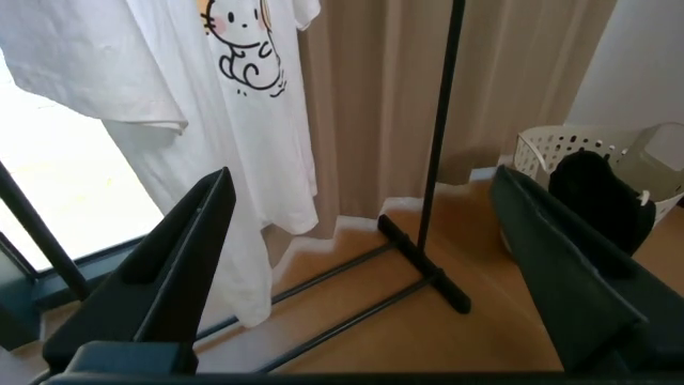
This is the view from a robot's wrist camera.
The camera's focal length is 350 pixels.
Work out how far point (647,120) is from the camera's viewpoint. Report lengths in cm. No need to be exact. Roughly 124 centimetres
Give the depth of point (376,167) relative to the camera. Report lengths in cm. No need to be exact. Roughly 106 centimetres
Distance from camera: which is greater, point (320,75) or point (508,28)? Point (508,28)
How far away does point (58,158) sit from the point where this was shot? Report lengths in cm. No need to be exact. Roughly 90 centimetres
Does the gap between the lens and point (361,270) exceed 60 centimetres? Yes
How far does point (460,312) lie from the point of view of this shot? Report lengths in cm. No need to be exact. Roughly 93 centimetres
what is distance between point (508,28) and point (460,312)
Report lengths in cm. No need to be exact. Roughly 82 centimetres
What is the Euclidean distance between point (647,120) and point (58,158)? Report lengths in cm. No need to be exact. Roughly 186 centimetres
